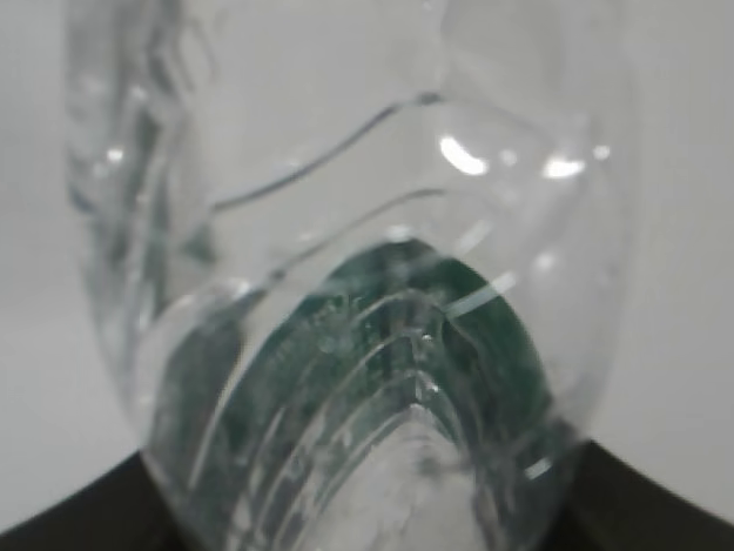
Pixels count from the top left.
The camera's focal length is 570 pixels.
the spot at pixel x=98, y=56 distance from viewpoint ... 28.0 cm
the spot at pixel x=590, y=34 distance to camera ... 34.5 cm
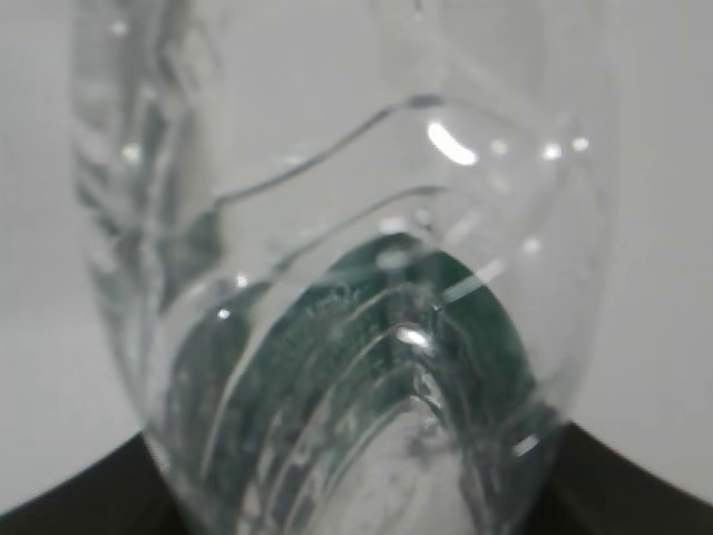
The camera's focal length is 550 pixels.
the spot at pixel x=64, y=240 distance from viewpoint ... 29.2 cm
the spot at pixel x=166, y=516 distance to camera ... 6.4 cm
